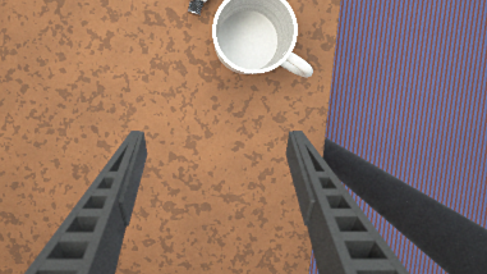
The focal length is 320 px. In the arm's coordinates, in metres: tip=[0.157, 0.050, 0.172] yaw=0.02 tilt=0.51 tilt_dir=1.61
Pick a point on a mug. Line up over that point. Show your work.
Mug: pixel (257, 33)
Where the gripper would land: (218, 99)
Gap right in the image ≈ 0.047 m
Gap up in the image ≈ 0.080 m
Image right, in the arm's axes = (cos(yaw), sin(yaw)) = (cos(0.02), sin(0.02)) = (1.000, 0.020)
Image up, in the arm's axes = (-sin(yaw), cos(yaw)) = (-0.020, 1.000)
Move = gap right × image right + gap up × image up = 0.047 × (1.000, 0.020) + 0.080 × (-0.020, 1.000) = (0.045, 0.081) m
New position = tip + move = (0.157, 0.050) + (0.045, 0.081) = (0.202, 0.131) m
Length of the move = √(0.045² + 0.081²) = 0.093 m
Lined up already (within 0.02 m)? 0.093 ≥ 0.02, so no
